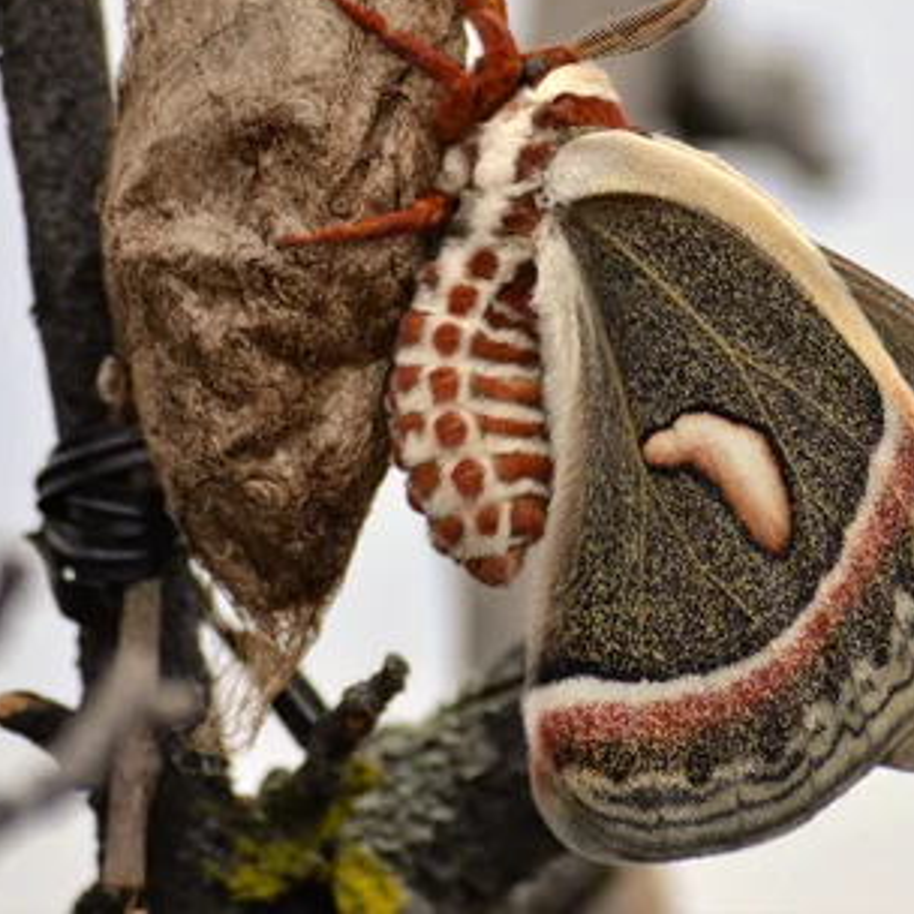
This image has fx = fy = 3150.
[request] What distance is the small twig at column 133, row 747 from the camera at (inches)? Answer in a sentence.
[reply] The camera sees the small twig at column 133, row 747 at a depth of 9.3 inches.
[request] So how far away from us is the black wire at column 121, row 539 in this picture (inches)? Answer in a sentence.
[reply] The z-distance from the camera to the black wire at column 121, row 539 is 9.0 inches.
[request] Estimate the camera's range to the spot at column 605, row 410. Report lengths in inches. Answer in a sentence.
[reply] The spot at column 605, row 410 has a depth from the camera of 8.6 inches.
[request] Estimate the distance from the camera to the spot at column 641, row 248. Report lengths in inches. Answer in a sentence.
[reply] The spot at column 641, row 248 has a depth from the camera of 8.7 inches.
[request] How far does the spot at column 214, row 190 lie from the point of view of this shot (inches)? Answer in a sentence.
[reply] The spot at column 214, row 190 has a depth from the camera of 8.2 inches.
